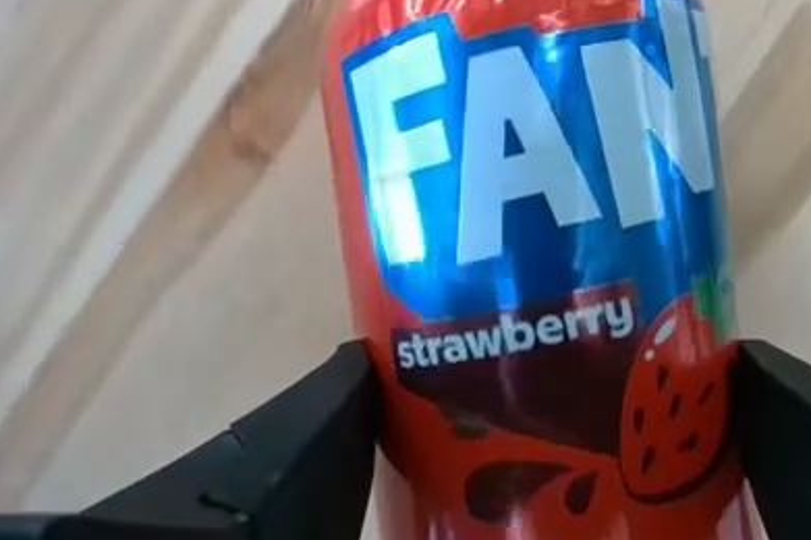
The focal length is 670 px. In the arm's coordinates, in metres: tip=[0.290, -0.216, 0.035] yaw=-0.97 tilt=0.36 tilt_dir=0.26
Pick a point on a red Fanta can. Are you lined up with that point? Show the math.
Red Fanta can: at (519, 100)
Spot straight below the gripper: (556, 377)
Error right in the picture ≈ -0.009 m
Error up in the picture ≈ 0.039 m
Picture right, in the arm's axes = (cos(yaw), sin(yaw)) = (cos(-0.97), sin(-0.97)) = (0.565, -0.825)
Picture up, in the arm's axes = (-sin(yaw), cos(yaw)) = (0.825, 0.565)
Move = error right · picture right + error up · picture up = -0.009 · (0.565, -0.825) + 0.039 · (0.825, 0.565) = (0.027, 0.029) m
Goal = tip + move = (0.290, -0.216) + (0.027, 0.029) = (0.317, -0.187) m
Length of the move = √(0.027² + 0.029²) = 0.040 m
Lined up (within 0.02 m)? 0.040 ≥ 0.02, so no
